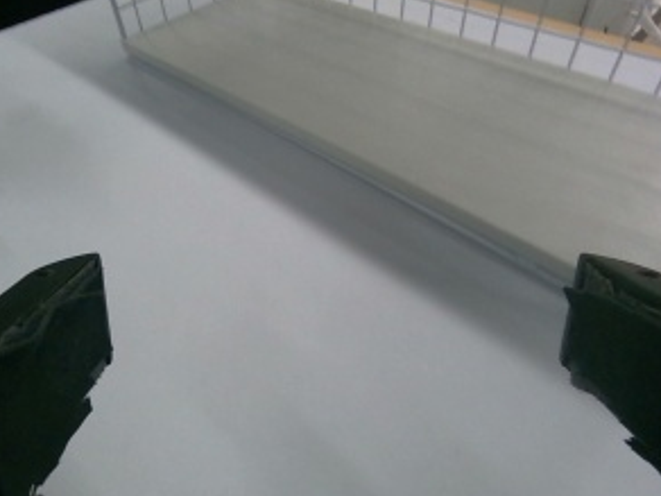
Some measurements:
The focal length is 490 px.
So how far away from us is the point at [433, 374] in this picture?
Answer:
7.7 inches
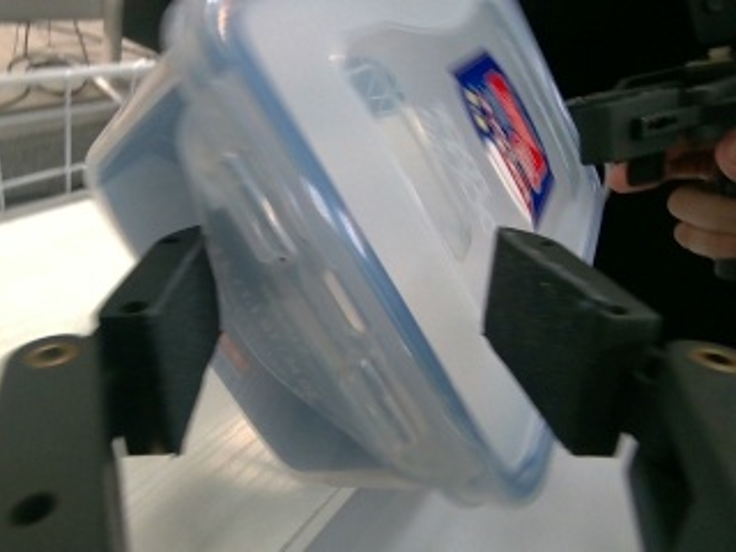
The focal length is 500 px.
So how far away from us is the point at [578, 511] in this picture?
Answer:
17.1 inches
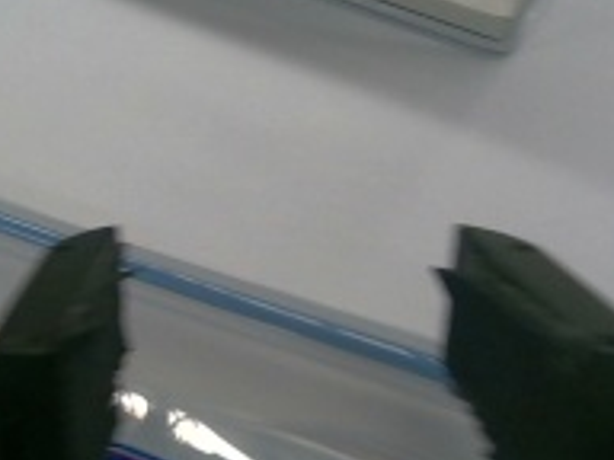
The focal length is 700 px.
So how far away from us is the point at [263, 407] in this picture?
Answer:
7.5 inches
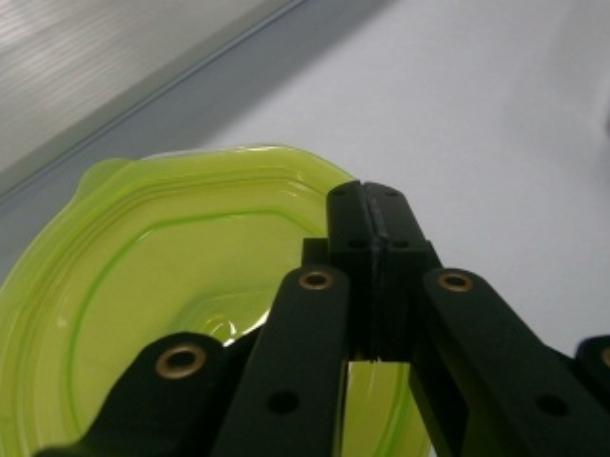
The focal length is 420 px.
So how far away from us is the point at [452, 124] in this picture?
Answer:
8.1 inches
